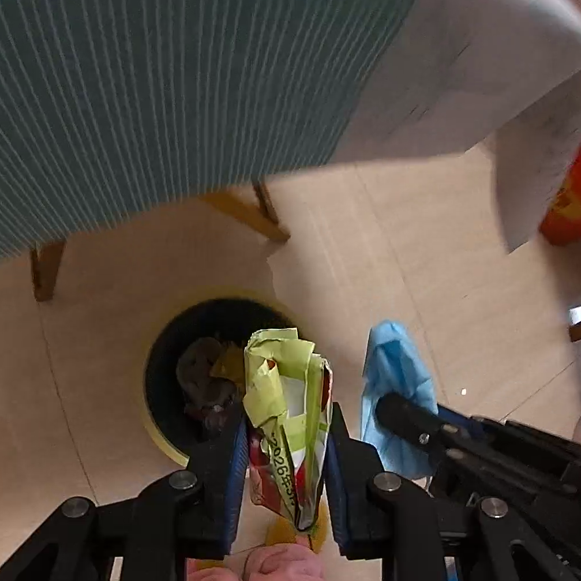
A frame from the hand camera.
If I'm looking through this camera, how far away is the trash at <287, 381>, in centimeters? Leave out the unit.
9.6

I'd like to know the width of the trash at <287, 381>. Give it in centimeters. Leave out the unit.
2.1

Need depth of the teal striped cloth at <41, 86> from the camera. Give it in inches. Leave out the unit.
2.9

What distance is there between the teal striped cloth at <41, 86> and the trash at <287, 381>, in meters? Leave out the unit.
0.121

